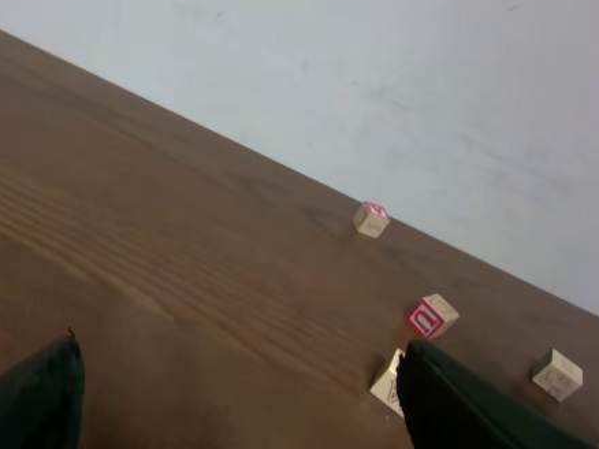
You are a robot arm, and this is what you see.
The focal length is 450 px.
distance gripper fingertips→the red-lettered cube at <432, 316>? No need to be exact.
About 37 centimeters from the red-lettered cube at <432, 316>.
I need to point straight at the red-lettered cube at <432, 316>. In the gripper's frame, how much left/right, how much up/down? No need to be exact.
The gripper should go 18 centimeters to the right and 21 centimeters down.
